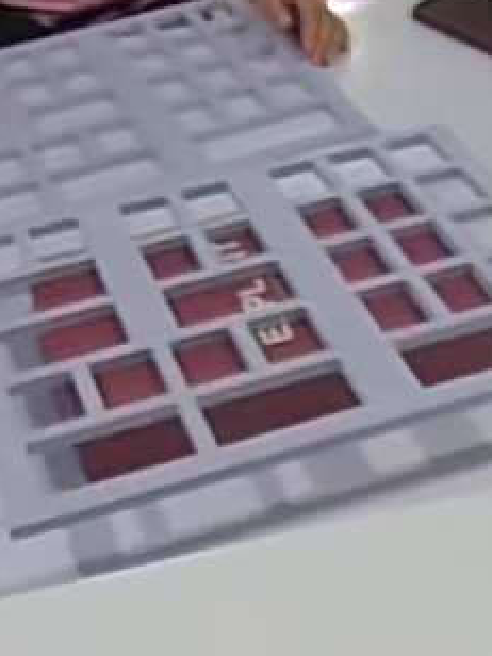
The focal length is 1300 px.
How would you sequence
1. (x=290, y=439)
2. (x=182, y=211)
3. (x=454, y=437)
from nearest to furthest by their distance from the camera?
(x=290, y=439) → (x=454, y=437) → (x=182, y=211)

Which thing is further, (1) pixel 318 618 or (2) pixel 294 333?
(2) pixel 294 333

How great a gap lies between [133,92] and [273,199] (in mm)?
366

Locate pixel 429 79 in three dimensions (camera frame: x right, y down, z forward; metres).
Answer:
(0.181, -0.242, 1.319)

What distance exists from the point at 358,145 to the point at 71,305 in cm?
29.5

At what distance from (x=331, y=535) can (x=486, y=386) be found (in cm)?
15.2

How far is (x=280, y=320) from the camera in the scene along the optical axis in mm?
919

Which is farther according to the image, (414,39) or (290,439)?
(414,39)

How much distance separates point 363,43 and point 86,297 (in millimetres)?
546

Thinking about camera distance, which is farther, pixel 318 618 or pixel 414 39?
pixel 414 39

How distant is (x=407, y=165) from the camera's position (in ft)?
3.537

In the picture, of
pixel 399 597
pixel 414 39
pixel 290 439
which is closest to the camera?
pixel 399 597

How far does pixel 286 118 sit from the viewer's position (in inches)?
51.31

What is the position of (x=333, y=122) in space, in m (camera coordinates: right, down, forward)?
(0.085, -0.196, 1.290)

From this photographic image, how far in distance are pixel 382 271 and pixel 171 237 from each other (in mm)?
172

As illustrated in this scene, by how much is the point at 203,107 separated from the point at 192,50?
12.5 centimetres

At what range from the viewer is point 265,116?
4.286 ft

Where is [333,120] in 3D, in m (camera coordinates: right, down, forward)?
(0.085, -0.198, 1.293)

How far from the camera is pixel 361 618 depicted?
69.1 cm

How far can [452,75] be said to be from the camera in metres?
1.327

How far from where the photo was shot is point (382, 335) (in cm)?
88.1

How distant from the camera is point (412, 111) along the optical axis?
128.5 centimetres

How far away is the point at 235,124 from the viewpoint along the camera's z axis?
1.301 metres
